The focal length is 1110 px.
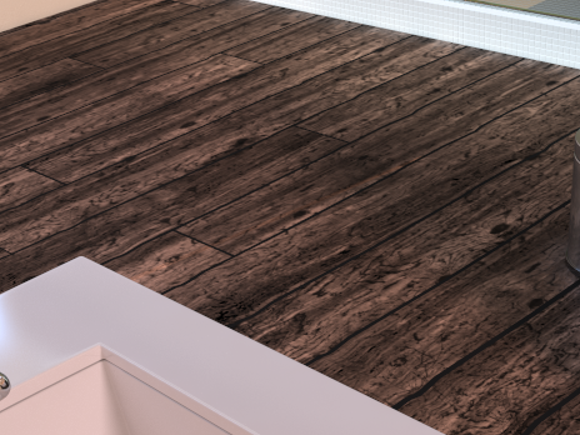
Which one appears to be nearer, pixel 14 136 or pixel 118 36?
pixel 14 136

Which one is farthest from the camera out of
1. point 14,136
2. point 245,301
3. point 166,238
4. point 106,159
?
point 14,136

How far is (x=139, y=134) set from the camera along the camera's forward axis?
309cm

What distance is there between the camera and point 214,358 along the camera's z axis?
887 millimetres

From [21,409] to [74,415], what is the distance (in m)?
0.05

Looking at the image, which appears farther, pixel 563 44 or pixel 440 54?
pixel 440 54

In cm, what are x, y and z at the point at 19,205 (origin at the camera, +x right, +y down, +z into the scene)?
(-67, -3, 275)

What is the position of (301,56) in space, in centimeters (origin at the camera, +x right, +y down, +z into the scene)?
(4, -50, 354)

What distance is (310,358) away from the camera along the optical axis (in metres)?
2.05

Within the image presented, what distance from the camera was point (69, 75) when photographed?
3584mm

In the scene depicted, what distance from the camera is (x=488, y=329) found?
208 cm

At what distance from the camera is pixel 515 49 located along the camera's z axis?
3.37 metres

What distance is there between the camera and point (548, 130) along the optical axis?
2.87m

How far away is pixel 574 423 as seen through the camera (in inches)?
71.6

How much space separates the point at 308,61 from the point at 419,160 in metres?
0.84

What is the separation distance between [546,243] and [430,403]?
606 mm

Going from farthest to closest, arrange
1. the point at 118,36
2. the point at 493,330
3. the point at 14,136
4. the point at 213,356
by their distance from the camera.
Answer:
1. the point at 118,36
2. the point at 14,136
3. the point at 493,330
4. the point at 213,356

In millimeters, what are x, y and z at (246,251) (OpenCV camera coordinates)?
(-95, 76, 2436)

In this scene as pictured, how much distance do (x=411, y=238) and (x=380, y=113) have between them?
73cm

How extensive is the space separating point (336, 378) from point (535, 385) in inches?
13.8

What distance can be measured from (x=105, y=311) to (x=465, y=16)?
8.77ft

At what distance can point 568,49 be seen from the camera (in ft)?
10.6

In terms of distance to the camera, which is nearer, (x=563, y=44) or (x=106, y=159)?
(x=106, y=159)
